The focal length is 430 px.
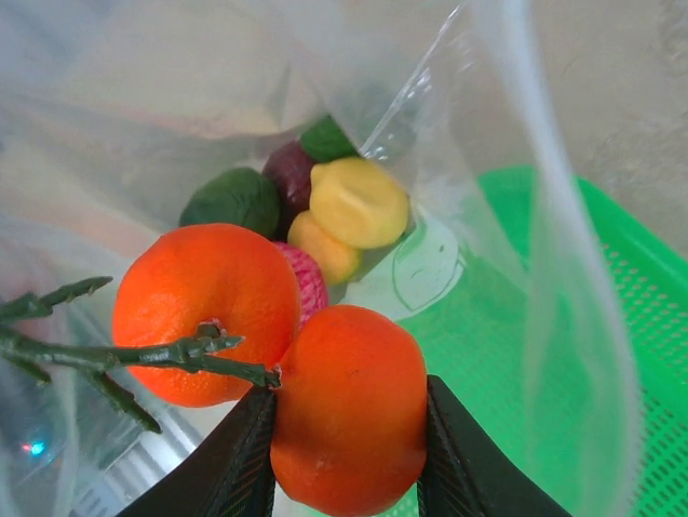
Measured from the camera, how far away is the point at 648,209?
0.341 metres

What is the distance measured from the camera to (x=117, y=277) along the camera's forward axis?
1.388 feet

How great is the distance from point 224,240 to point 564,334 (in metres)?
0.314

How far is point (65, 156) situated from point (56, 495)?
342 millimetres

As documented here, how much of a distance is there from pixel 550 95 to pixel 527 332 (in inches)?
8.07

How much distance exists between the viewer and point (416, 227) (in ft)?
0.917

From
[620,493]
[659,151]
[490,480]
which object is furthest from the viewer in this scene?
[659,151]

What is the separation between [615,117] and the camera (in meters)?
0.355

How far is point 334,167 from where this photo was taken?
0.269 metres

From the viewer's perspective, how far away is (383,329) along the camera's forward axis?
96 mm

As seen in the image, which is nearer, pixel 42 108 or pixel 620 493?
pixel 620 493

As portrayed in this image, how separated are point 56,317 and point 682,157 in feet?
1.933

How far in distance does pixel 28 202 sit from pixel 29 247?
4.9cm

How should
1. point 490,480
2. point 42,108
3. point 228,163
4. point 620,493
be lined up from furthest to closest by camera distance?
point 42,108 > point 228,163 > point 620,493 > point 490,480

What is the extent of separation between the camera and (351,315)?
9.8cm

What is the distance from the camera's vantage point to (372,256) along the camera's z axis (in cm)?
28.7

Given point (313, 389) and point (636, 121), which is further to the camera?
point (636, 121)

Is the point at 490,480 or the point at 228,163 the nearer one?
the point at 490,480

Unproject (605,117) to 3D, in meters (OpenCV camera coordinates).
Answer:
(0.221, -0.119, 0.356)

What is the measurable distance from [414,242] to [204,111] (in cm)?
27.8

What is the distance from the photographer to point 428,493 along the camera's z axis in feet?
0.281

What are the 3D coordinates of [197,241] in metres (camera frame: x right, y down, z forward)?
(-0.034, -0.004, 0.098)

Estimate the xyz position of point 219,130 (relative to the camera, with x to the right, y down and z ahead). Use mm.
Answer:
(-124, -128, 423)
